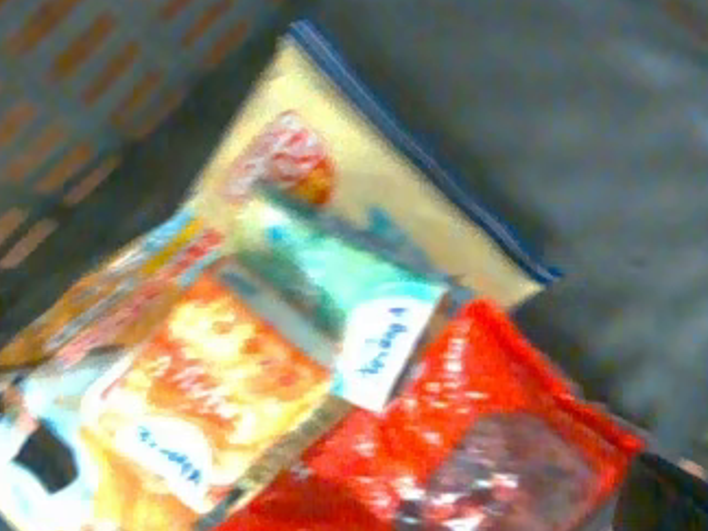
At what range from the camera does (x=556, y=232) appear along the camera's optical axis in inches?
11.50

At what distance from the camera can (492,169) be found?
0.291 m

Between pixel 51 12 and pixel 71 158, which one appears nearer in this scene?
pixel 51 12

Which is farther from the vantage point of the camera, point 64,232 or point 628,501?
point 64,232

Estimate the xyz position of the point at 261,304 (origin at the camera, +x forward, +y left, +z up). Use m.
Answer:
(0.220, 0.029, -0.012)

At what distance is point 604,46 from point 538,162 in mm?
52

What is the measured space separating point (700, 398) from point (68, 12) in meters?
0.261

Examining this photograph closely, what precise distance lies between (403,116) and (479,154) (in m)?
0.034

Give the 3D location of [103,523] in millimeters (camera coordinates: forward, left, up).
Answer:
(252, 91, -94)

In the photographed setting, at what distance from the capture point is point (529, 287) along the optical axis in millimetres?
282

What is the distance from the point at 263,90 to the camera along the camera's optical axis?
0.842ft

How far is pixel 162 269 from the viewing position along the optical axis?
0.259m

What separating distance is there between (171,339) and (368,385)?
0.069 m

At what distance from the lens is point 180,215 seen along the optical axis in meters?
0.254

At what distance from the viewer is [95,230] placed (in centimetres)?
27.9

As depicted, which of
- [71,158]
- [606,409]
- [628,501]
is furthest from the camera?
[606,409]

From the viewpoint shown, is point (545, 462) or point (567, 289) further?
point (567, 289)

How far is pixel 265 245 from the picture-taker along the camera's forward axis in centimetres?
23.7

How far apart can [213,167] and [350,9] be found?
0.091 metres

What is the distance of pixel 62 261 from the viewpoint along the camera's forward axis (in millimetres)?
279

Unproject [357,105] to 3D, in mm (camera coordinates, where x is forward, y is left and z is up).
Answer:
(266, -1, 60)

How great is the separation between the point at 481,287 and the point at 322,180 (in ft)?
0.242

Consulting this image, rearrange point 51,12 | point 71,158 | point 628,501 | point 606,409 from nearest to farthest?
point 628,501 < point 51,12 < point 71,158 < point 606,409
